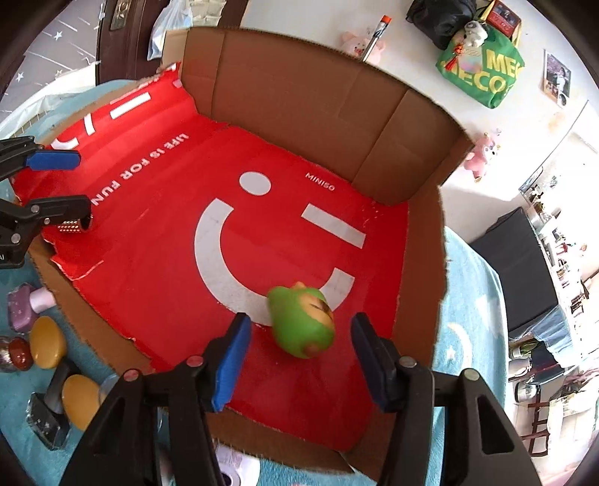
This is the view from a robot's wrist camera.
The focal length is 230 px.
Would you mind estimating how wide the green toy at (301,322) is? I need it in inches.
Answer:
1.4 in
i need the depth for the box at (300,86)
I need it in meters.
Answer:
0.188 m
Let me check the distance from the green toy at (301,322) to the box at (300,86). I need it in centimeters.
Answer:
22.3 cm
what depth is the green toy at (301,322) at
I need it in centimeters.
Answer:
11.9 cm
